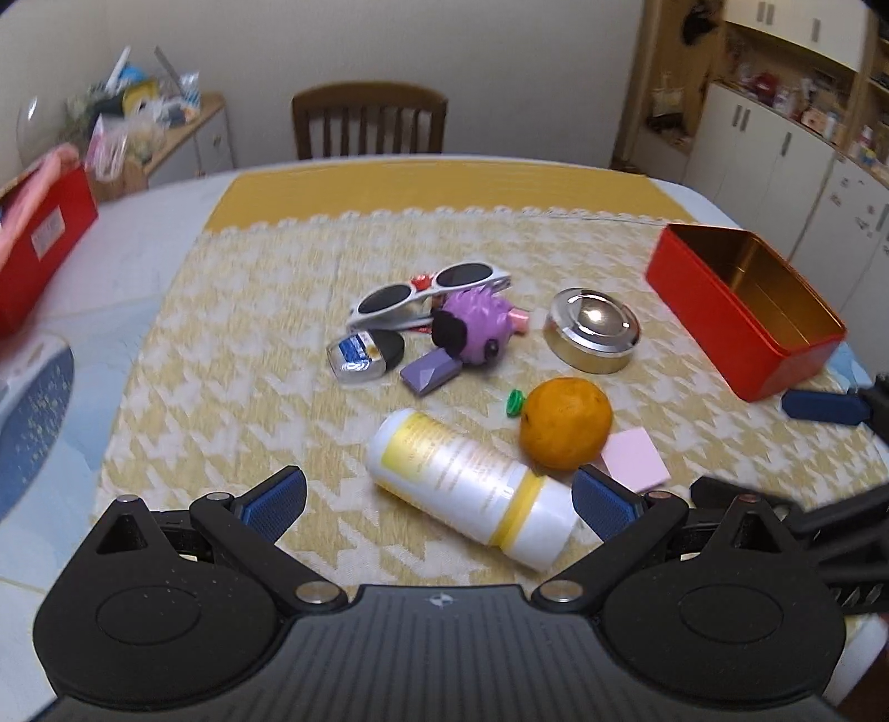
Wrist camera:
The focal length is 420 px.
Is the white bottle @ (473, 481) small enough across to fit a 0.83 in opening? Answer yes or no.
no
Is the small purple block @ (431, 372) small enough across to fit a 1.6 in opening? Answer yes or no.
yes
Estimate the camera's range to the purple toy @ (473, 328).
about 26.1 cm
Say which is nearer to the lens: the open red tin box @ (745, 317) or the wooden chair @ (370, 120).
the open red tin box
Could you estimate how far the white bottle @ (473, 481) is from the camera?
about 18.3 cm
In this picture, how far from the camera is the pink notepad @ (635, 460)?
about 23.0 cm
